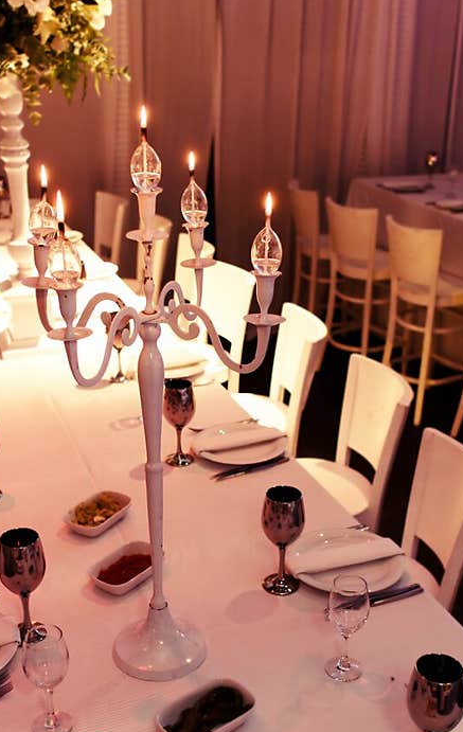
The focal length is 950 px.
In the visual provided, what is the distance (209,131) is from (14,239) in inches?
88.8

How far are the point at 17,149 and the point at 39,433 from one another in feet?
4.57

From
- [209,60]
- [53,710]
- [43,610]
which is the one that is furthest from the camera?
[209,60]

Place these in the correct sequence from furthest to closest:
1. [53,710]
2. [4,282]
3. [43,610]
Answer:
[4,282]
[43,610]
[53,710]

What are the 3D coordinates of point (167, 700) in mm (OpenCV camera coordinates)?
(-96, 505, 1387)

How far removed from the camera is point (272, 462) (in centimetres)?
216

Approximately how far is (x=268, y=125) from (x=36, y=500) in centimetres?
393

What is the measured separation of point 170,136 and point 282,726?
14.3 ft

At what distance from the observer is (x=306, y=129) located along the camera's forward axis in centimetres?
558

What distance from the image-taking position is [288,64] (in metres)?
5.42

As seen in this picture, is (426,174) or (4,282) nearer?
(4,282)

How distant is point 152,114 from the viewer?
526 centimetres

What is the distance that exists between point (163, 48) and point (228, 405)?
320 cm

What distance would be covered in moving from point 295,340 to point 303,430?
1521mm

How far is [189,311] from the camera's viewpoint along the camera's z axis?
57.1 inches

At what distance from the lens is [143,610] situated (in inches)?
63.3

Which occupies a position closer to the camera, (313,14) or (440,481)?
(440,481)

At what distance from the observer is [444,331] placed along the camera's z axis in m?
4.51

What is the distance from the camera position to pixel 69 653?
1.49 m

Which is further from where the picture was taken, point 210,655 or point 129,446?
point 129,446

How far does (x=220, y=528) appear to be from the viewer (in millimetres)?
1886

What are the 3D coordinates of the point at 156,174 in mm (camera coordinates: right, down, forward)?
(-128, -323, 1657)

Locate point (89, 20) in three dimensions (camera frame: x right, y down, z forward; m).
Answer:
(-0.44, -1.07, 3.08)
